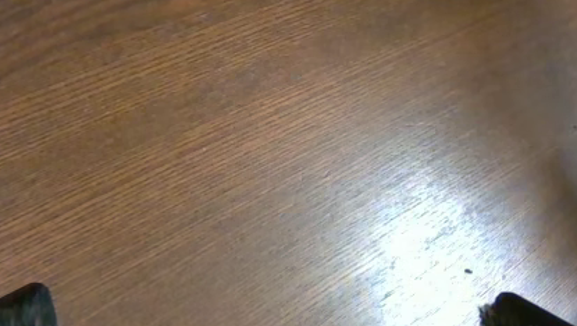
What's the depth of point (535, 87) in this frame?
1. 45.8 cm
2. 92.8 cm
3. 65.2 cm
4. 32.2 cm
4
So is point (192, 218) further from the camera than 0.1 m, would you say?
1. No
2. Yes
2
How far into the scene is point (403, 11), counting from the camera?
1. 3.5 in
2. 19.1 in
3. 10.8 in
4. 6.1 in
3
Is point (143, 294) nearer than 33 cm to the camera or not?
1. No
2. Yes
2
